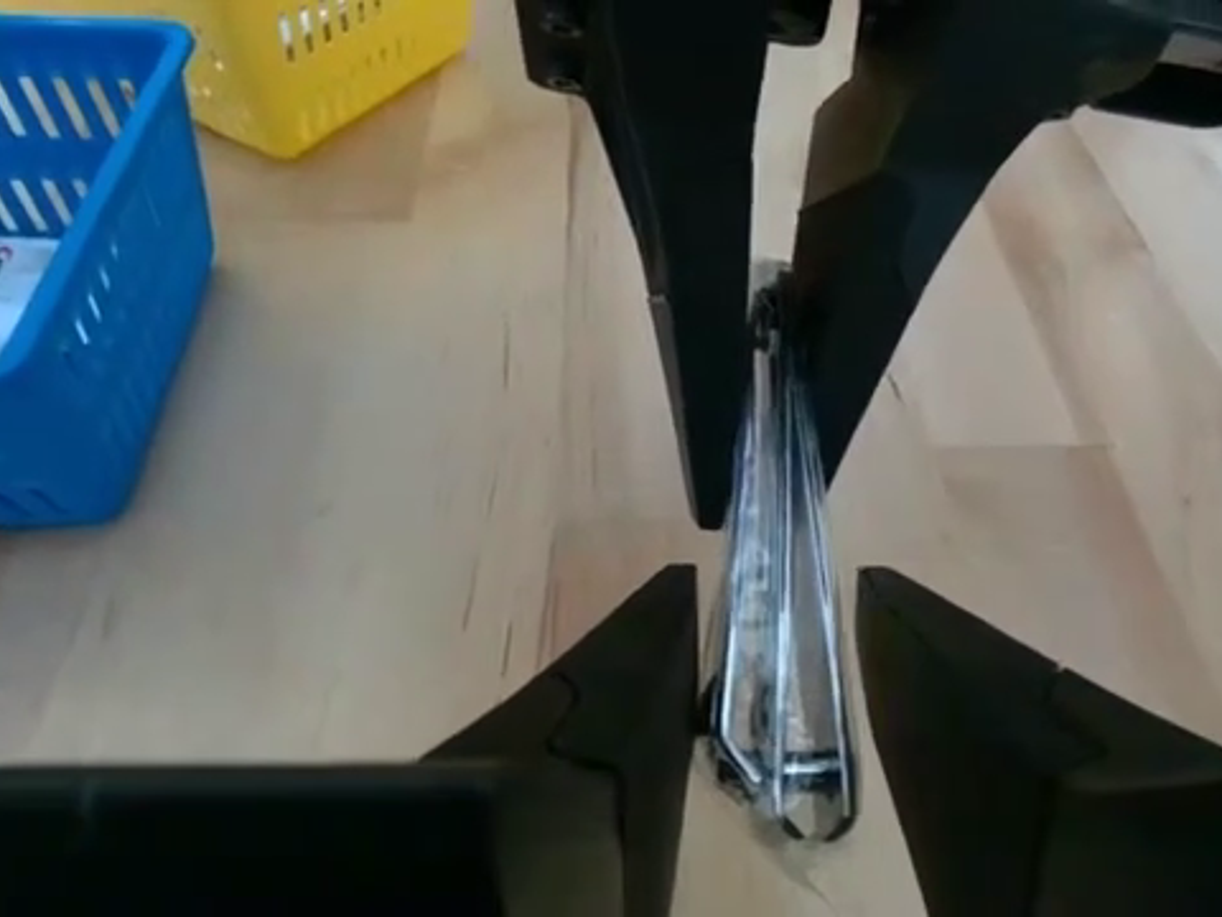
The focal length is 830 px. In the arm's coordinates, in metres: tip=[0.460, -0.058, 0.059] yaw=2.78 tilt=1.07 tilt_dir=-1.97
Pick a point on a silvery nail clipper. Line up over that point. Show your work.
Silvery nail clipper: at (772, 587)
Going straight down, the gripper lands at: (782, 610)
Error right in the image ≈ -0.002 m
Error up in the image ≈ -0.002 m
Image right, in the arm's axes = (cos(yaw), sin(yaw)) = (cos(2.78), sin(2.78)) = (-0.935, 0.354)
Image up, in the arm's axes = (-sin(yaw), cos(yaw)) = (-0.354, -0.935)
Move = error right × image right + error up × image up = -0.002 × (-0.935, 0.354) + (-0.002) × (-0.354, -0.935) = (0.003, 0.001) m
Goal = tip + move = (0.460, -0.058) + (0.003, 0.001) = (0.463, -0.057) m
Distance to move = √(0.003² + 0.001²) = 0.003 m
Lined up before moving (within 0.02 m)? 0.003 < 0.02, so yes
